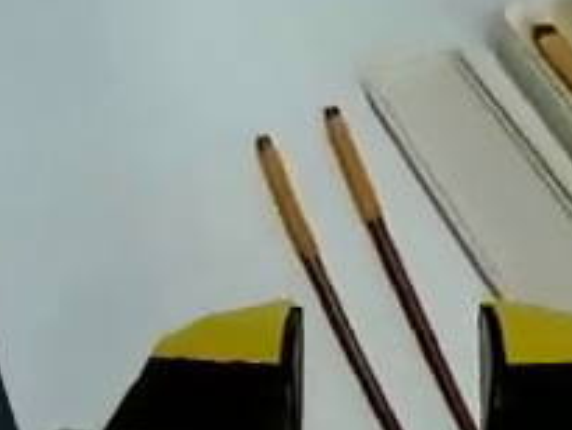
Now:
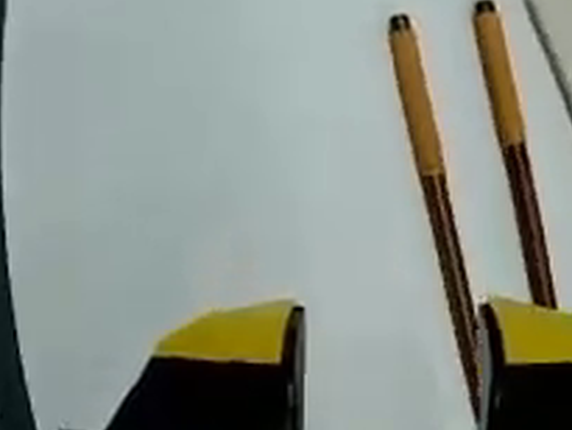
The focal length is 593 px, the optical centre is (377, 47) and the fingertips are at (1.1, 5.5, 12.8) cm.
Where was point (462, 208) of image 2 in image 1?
[339, 280]
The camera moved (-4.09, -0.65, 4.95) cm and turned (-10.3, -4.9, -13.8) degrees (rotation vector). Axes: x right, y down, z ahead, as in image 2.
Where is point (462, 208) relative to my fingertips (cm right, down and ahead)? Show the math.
Same point in image 1: (339, 280)
Lens distortion: too large to triangulate
Estimated depth: about 19.3 cm
Right of the camera: about 2.9 cm
Down from the camera: about 5.4 cm
From the fingertips = (right, down, depth) - fingertips = (2.9, 5.4, 19.3) - (1.1, 5.5, 12.8) = (1.8, -0.1, 6.5) cm
If I closed now, would that point be between the fingertips? no
